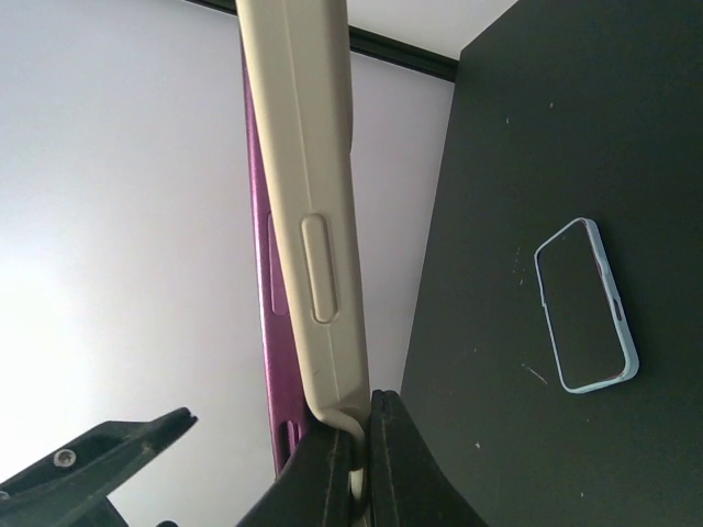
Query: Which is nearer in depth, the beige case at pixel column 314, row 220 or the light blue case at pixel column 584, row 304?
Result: The beige case
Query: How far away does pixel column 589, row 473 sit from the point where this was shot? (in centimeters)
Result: ~35.6 centimeters
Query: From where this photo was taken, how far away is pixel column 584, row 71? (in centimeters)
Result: ~44.3 centimeters
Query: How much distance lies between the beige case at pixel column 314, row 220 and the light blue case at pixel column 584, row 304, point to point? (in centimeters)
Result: ~38.4 centimeters
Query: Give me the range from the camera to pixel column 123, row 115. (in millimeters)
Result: ~688 millimeters
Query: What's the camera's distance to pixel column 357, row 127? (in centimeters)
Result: ~76.5 centimeters
